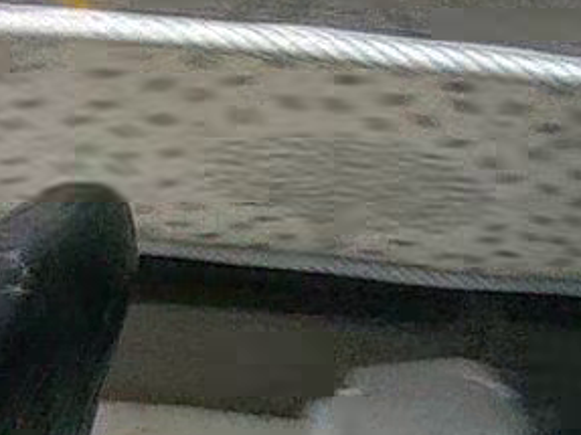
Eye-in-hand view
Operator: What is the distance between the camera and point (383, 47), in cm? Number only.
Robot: 25
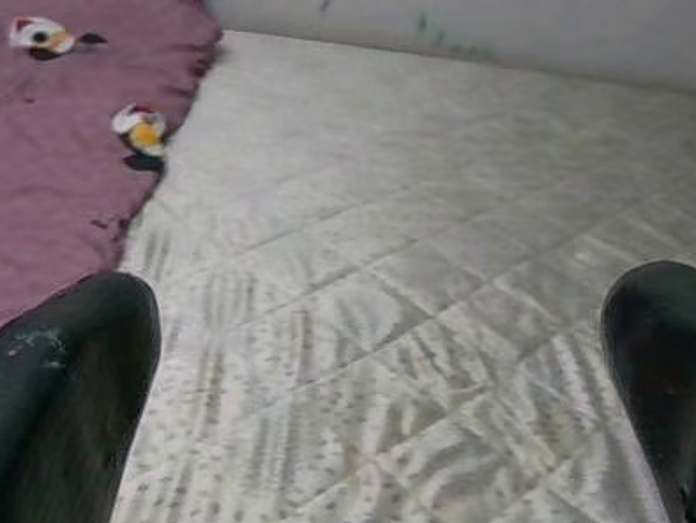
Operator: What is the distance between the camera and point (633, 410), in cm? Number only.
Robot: 10
